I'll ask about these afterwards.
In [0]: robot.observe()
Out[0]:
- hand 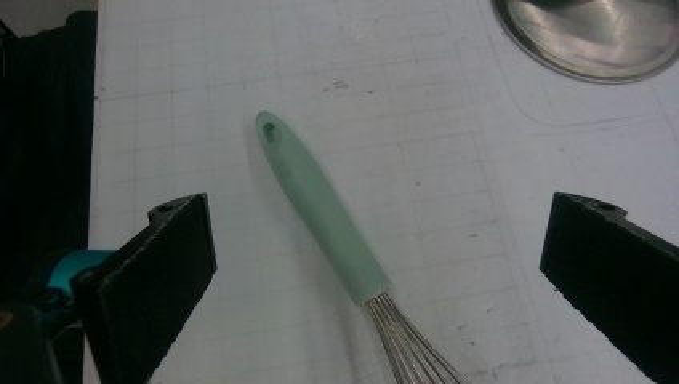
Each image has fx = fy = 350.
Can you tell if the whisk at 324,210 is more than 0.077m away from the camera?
Yes
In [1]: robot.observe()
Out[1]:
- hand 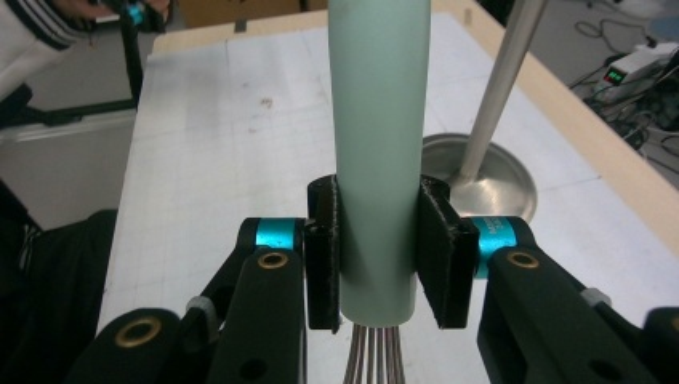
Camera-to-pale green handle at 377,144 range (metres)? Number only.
0.087
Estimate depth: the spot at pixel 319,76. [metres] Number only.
0.496
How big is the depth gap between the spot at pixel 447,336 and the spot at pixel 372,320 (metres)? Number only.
0.170
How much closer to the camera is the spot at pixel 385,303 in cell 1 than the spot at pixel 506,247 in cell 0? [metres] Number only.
0.102
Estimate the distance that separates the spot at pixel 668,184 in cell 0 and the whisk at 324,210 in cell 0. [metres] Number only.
0.217
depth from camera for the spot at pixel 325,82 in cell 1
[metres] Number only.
0.485
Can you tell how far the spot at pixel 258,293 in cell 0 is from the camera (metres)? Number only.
0.194
